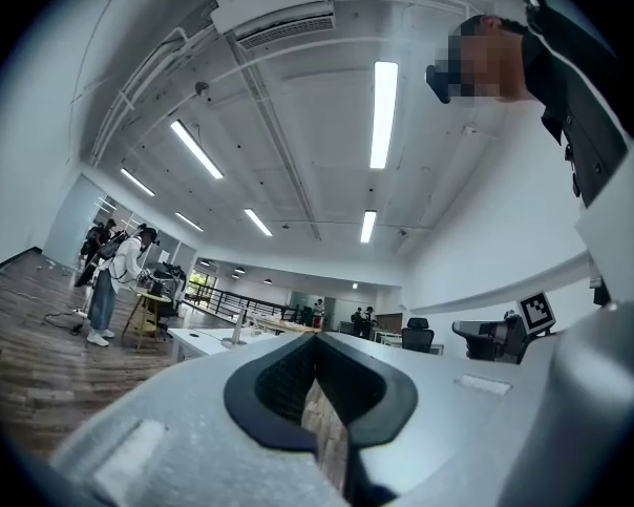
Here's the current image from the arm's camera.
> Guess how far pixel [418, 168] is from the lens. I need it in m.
Close to 2.15 metres.
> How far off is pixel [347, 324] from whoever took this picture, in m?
I'd say 5.46 metres.
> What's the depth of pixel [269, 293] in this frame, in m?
Looks like 5.93 metres.
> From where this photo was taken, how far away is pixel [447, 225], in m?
Around 2.52 metres.
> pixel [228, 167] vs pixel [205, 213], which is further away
That would be pixel [205, 213].
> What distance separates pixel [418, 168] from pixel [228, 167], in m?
About 3.92 metres, straight-line.
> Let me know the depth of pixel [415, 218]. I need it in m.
Roughly 3.26 metres from the viewpoint.
